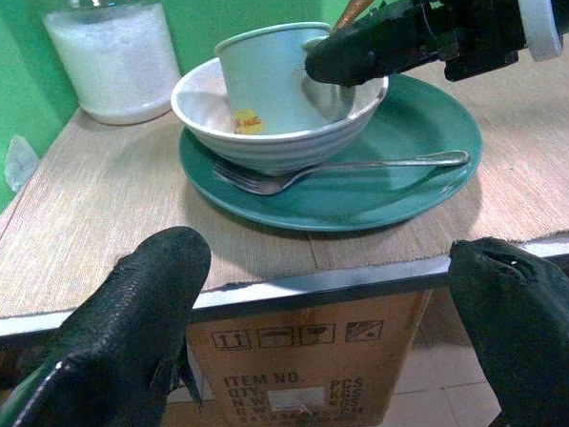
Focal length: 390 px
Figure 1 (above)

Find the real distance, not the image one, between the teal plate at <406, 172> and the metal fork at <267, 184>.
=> 9.8 centimeters
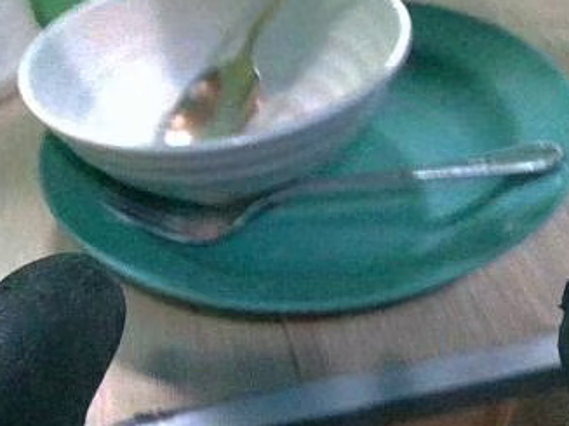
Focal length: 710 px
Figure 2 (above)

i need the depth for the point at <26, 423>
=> 7.1 centimeters
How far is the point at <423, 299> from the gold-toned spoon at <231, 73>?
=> 13.5 centimeters
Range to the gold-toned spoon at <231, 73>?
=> 31.8 centimeters
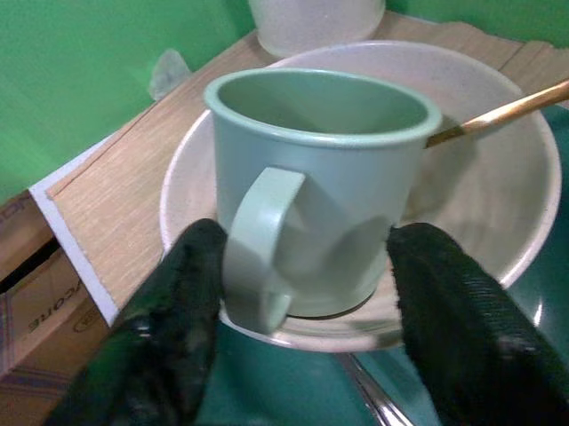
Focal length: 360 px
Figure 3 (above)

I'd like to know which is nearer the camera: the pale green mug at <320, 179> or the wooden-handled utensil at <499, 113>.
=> the pale green mug
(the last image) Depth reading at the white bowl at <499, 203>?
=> 13.8 centimeters
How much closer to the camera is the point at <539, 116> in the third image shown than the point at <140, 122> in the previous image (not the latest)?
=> 18.6 centimeters
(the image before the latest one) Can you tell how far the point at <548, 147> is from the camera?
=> 26.9 centimeters
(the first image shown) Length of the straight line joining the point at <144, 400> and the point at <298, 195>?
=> 21.0 centimeters
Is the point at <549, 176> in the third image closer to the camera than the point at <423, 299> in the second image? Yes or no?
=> yes
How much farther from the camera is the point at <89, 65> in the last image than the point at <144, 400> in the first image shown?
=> 20.9 centimeters
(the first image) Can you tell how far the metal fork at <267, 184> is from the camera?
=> 26.9 centimeters
